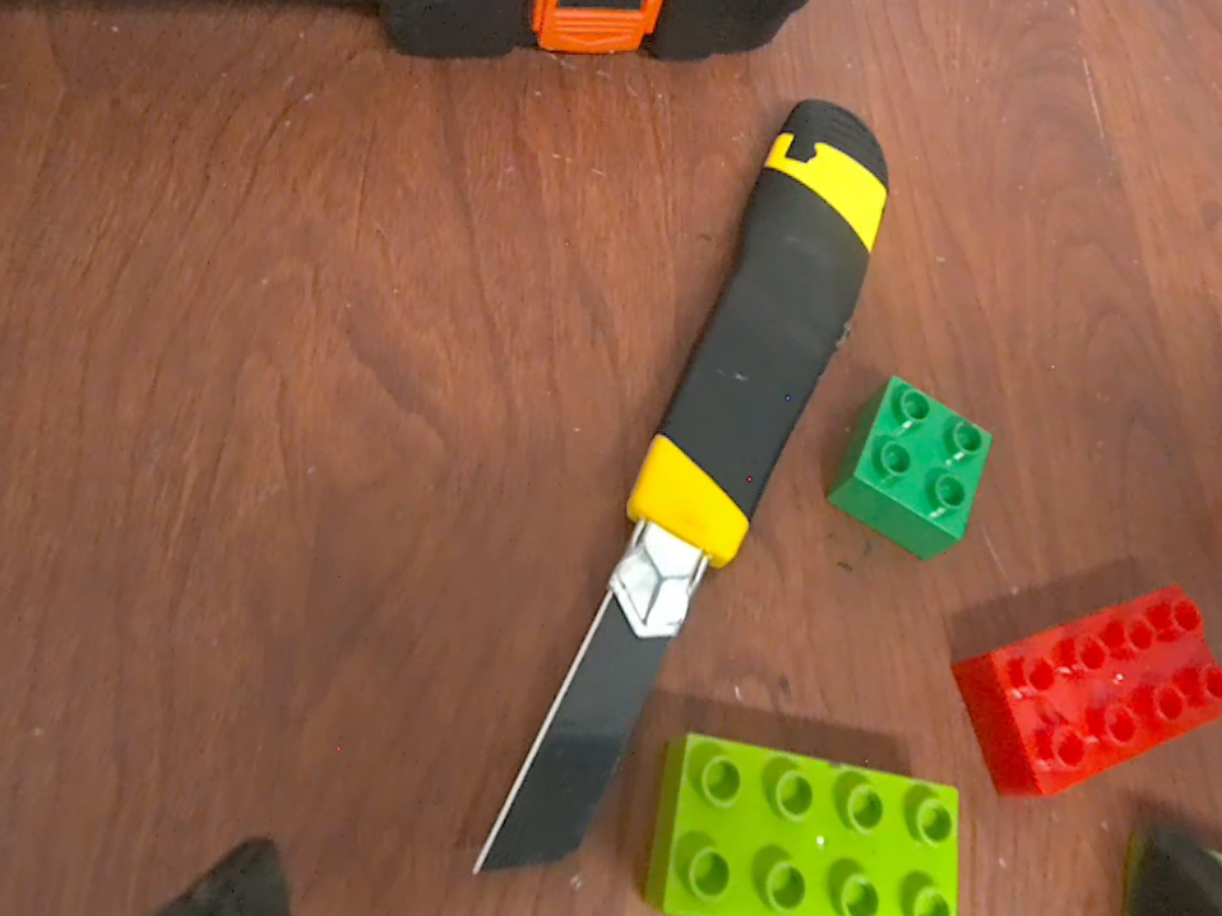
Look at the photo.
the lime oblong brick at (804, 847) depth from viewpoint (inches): 7
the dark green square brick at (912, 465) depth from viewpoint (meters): 0.22
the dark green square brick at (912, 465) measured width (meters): 0.03
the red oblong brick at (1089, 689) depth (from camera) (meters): 0.21
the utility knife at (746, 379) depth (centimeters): 22
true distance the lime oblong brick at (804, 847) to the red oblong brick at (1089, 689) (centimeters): 8
